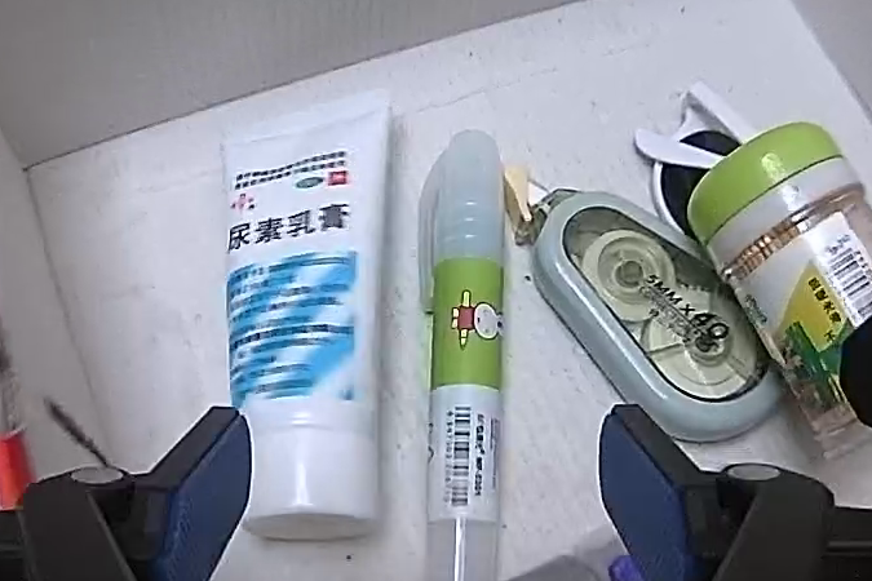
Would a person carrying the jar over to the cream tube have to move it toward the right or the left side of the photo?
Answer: left
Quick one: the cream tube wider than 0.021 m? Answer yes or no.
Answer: yes
